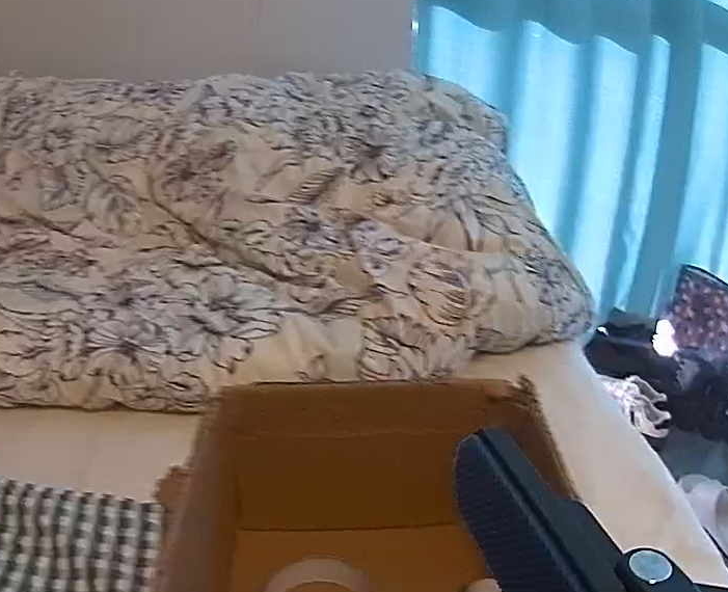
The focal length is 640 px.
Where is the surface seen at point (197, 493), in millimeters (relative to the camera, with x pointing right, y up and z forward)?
(-96, -121, 366)

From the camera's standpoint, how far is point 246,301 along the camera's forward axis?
0.67 m

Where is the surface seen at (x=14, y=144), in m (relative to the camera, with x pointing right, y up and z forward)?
(-0.550, 0.240, 0.892)

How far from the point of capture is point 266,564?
0.47 metres

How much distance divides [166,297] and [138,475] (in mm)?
210

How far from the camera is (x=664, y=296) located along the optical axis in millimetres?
1846

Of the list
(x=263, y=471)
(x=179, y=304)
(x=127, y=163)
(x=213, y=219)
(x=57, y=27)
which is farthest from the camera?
(x=57, y=27)

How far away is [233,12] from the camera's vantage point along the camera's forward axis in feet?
3.94

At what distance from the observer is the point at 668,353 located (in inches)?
70.22

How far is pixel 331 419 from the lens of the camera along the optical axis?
44.6cm

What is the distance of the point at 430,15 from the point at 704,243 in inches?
44.71

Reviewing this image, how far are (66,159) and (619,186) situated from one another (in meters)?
1.35

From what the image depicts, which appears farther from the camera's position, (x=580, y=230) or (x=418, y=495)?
(x=580, y=230)

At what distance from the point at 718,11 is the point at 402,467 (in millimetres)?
1630

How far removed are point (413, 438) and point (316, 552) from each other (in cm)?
12.2

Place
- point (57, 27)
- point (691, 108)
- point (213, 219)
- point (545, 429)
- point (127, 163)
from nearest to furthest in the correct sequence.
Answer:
point (545, 429), point (213, 219), point (127, 163), point (57, 27), point (691, 108)

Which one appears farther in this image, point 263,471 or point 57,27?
point 57,27

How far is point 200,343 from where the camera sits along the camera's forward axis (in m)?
0.63

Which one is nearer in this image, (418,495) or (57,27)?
(418,495)

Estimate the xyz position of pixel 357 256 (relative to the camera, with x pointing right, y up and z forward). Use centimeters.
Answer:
(-0.7, 4.3, 70.3)

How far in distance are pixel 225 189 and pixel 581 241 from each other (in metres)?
1.16

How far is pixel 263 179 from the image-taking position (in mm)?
803

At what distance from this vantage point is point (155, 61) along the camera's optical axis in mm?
1211
